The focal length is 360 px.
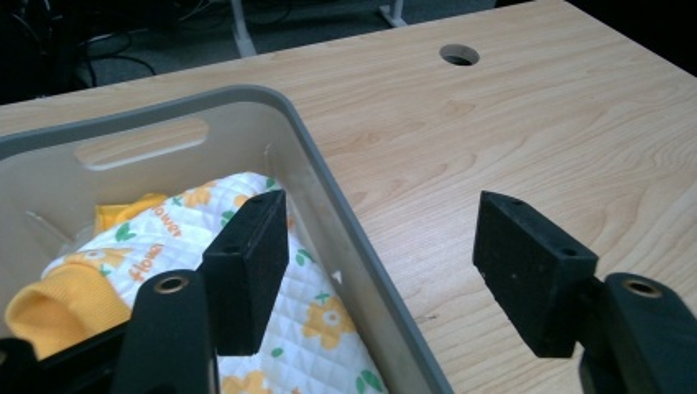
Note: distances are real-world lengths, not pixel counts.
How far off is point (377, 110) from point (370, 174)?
88mm

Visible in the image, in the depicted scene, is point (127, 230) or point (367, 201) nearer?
point (127, 230)

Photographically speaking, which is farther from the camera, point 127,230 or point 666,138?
point 666,138

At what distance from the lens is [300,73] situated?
404 millimetres

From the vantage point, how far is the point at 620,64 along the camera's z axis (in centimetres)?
44.8

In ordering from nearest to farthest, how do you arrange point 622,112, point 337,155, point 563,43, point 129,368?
point 129,368 → point 337,155 → point 622,112 → point 563,43

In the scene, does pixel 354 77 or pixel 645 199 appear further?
pixel 354 77

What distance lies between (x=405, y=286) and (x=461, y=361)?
60 mm

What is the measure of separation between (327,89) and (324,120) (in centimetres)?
5.0

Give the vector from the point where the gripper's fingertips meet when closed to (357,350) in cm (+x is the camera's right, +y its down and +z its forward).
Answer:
(-0.5, 7.7, 8.2)

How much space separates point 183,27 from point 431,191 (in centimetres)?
182.4

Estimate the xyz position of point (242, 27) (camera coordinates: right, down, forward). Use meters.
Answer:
(-0.454, -0.728, 1.516)

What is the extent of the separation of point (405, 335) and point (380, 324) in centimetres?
2.7

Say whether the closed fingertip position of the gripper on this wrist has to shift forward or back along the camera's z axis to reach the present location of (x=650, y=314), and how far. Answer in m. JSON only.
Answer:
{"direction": "back", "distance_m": 0.056}

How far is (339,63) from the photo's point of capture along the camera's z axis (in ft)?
1.374

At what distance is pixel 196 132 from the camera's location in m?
0.256

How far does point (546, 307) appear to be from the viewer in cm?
7.2

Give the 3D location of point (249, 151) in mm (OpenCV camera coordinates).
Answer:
(-78, -35, 277)

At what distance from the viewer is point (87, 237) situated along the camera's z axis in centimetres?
25.8

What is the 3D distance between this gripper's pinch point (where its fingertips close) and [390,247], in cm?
16.7

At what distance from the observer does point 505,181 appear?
321mm

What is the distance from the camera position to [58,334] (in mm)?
179

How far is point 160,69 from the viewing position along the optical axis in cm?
149.6

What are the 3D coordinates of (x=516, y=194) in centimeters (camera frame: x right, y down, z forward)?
(14.8, -0.3, 31.2)

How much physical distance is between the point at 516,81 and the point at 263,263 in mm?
425

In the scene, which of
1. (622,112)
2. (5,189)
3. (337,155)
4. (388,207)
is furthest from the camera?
(622,112)

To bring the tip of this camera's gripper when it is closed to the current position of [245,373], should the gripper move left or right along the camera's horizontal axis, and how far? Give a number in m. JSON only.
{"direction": "left", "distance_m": 0.061}
